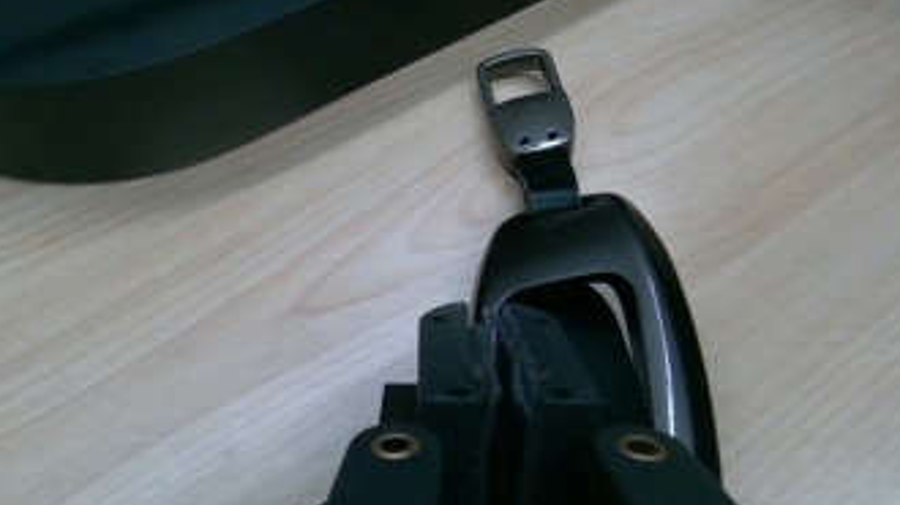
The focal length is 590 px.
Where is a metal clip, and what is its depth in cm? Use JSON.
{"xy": [533, 121], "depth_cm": 14.9}
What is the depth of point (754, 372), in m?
0.123
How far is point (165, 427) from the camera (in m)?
0.121
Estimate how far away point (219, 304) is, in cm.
13.5
